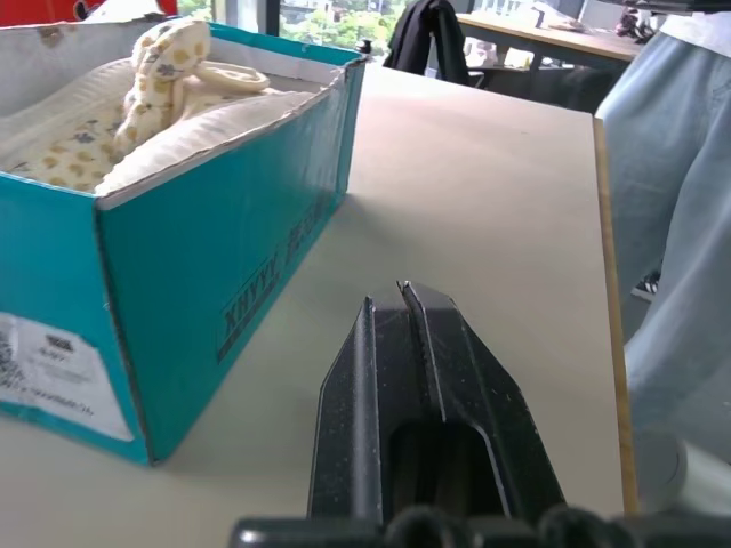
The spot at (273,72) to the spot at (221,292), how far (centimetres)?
It's about 18.4 centimetres.
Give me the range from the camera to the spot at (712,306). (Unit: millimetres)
The spot at (712,306) sits about 600 millimetres away.
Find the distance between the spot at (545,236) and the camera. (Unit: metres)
Roughly 0.288 metres from the viewpoint.
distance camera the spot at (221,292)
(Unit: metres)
The spot at (221,292) sits about 0.148 metres away.
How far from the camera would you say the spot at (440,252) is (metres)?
Around 0.259 metres.
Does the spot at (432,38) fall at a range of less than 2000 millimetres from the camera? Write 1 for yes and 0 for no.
1
